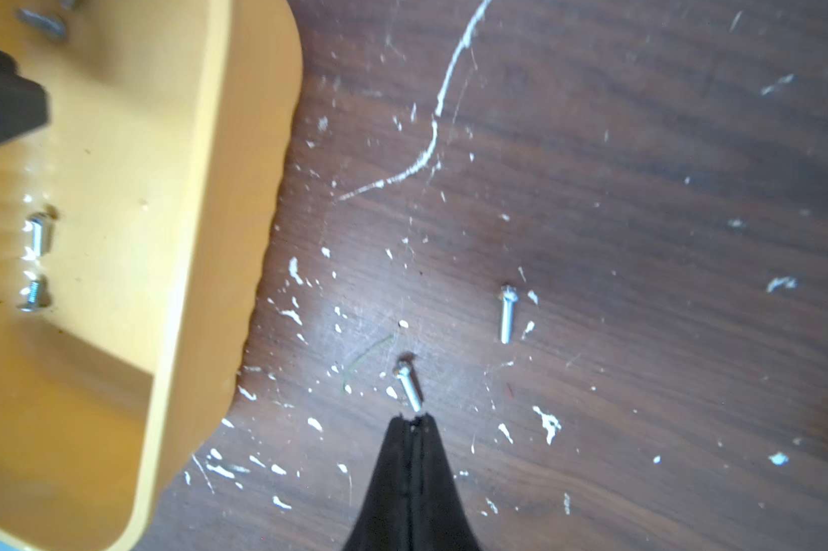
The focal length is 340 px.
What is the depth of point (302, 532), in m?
0.20
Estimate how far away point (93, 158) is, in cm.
17.3
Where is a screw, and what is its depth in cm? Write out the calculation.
Position in the image: (510, 296)
Endpoints: (507, 284), (510, 340)
Span in pixels = √((510 − 507)² + (340 − 284)²) = 56 px
Physical span ≈ 2.4 cm
Distance = focal length × physical span ÷ span in pixels = 340 × 2.4 ÷ 56 = 14.6 cm
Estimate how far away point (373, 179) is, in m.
0.15
